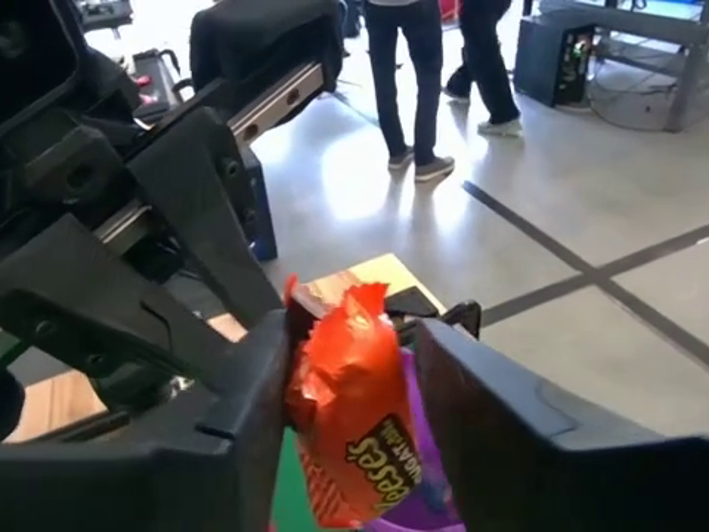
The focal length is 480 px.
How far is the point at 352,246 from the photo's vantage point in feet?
7.226

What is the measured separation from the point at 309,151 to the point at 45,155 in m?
2.979

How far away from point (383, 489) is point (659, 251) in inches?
89.33

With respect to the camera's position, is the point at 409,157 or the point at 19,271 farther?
the point at 409,157

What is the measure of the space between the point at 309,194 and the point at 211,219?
8.248ft

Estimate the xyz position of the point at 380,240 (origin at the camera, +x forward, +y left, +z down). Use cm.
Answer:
(222.8, -11.4, -11.9)

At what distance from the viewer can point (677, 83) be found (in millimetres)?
2952

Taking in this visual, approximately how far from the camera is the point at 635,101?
10.241ft

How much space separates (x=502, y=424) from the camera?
0.231 ft

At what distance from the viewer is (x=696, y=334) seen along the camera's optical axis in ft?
5.508

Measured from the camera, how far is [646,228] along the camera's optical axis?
84.65 inches

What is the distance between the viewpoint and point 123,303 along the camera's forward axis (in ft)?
0.382

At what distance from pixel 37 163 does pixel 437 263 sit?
199.6cm

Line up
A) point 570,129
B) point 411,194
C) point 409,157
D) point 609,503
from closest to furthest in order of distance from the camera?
point 609,503
point 411,194
point 409,157
point 570,129

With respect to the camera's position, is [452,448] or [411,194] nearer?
[452,448]

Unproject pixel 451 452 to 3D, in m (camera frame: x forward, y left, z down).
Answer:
(0.089, -0.017, 0.034)

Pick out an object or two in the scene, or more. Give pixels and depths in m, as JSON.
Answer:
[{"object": "orange-red candy", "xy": [352, 407], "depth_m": 0.094}]

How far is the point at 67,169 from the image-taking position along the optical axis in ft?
0.378
